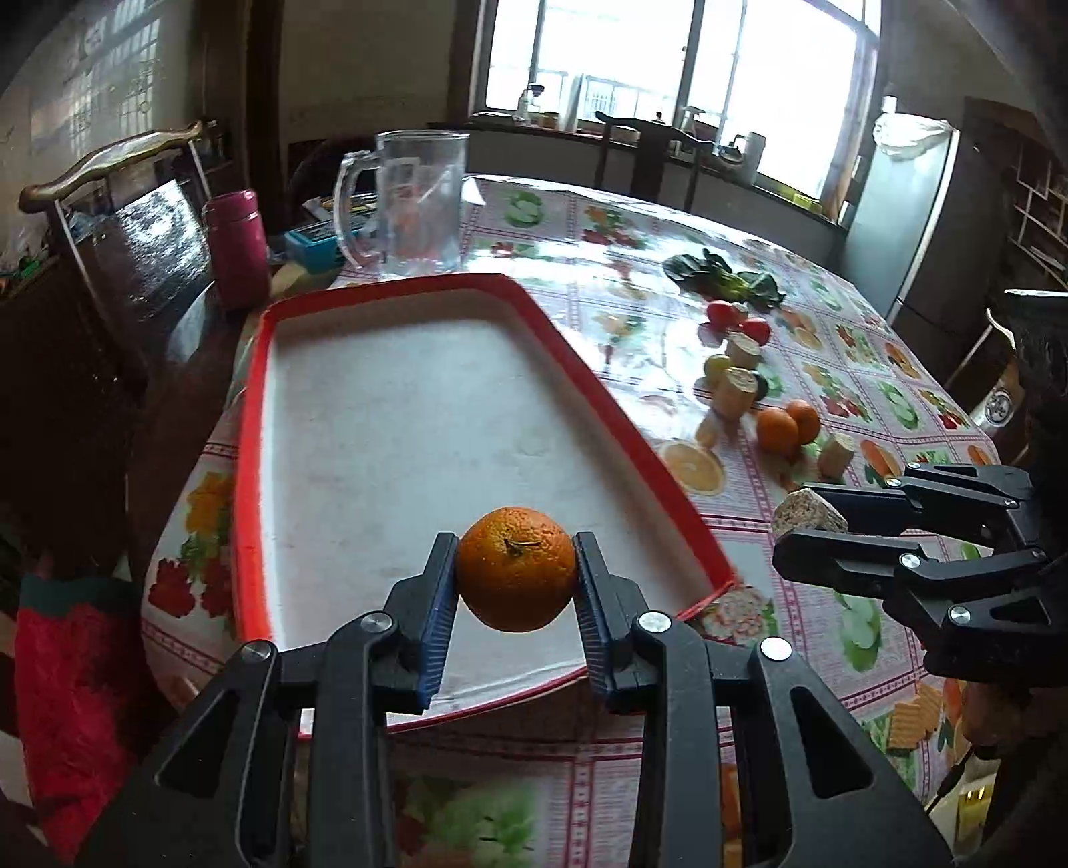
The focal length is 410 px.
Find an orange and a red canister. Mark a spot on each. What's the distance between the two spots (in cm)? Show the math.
Orange: pixel (513, 559), depth: about 10.0 cm
Red canister: pixel (231, 218), depth: about 31.0 cm
Offset across the image: about 39.4 cm
Depth offset = 31.0 - 10.0 = 21.0 cm
Distance = sqrt(offset across the image^2 + depth offset^2) = sqrt(39.4^2 + 21.0^2) = 44.6 cm
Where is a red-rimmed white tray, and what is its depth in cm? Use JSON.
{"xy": [406, 408], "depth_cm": 25.1}
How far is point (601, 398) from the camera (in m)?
0.246
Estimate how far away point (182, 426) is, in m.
0.256
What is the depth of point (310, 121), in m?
1.194
